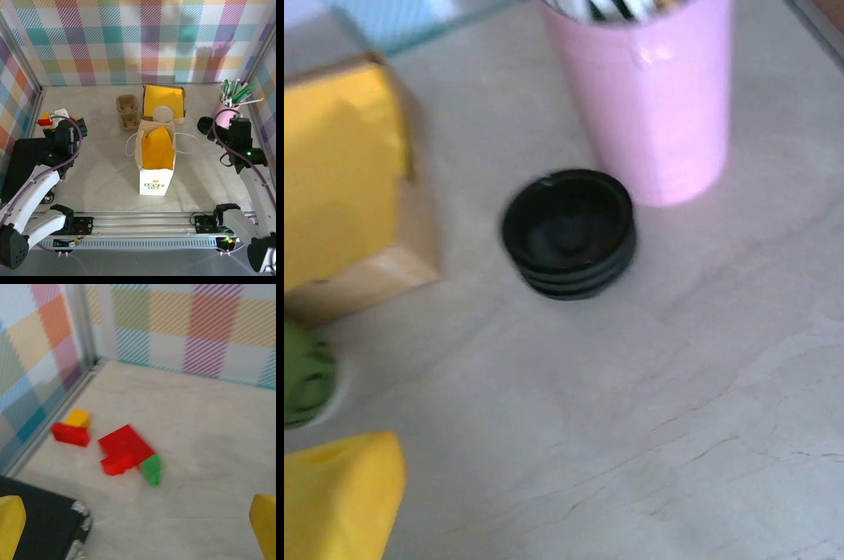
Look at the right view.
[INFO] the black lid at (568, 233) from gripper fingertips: 234 mm
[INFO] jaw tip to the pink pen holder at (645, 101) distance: 204 mm
